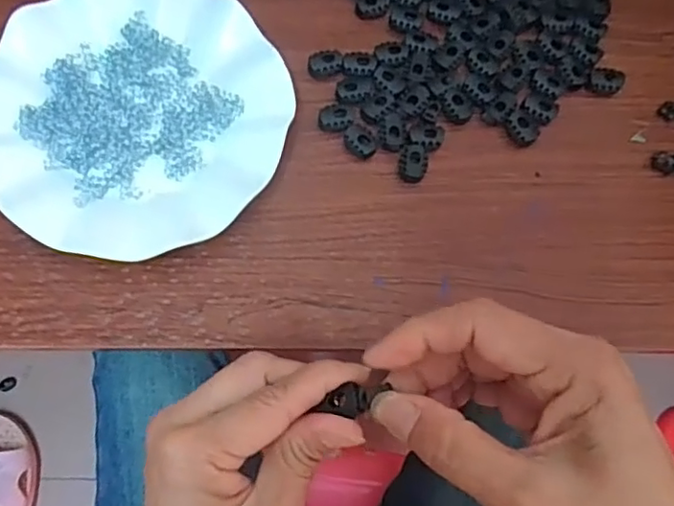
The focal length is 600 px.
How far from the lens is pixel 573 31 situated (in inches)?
16.26

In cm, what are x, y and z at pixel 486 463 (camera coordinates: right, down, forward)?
(5.1, 7.3, 21.2)

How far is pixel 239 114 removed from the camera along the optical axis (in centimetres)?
36.9

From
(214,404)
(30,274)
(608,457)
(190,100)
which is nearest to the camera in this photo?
(608,457)

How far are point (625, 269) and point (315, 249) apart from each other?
0.598 ft

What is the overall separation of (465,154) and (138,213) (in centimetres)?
20.7

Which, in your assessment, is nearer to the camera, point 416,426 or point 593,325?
point 416,426

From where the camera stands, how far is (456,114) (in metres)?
0.39

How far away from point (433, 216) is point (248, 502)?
0.21 metres

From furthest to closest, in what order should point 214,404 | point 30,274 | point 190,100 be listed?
point 190,100, point 30,274, point 214,404

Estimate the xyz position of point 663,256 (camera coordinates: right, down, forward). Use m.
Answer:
(0.193, 0.003, 0.379)

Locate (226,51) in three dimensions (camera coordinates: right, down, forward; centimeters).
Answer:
(-7.0, -12.7, 37.7)

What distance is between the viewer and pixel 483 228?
0.38 meters

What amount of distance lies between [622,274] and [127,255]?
0.942 ft

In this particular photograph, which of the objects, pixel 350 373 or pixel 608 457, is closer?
pixel 608 457

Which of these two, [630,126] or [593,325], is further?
[630,126]

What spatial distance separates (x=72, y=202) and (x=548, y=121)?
0.976 ft

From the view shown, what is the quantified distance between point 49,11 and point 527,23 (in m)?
0.30

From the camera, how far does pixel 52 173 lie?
0.34 metres

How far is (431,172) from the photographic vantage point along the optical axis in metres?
0.39

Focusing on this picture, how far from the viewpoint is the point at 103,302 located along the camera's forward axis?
1.112 ft

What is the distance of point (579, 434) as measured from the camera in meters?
0.21

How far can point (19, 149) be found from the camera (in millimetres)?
342
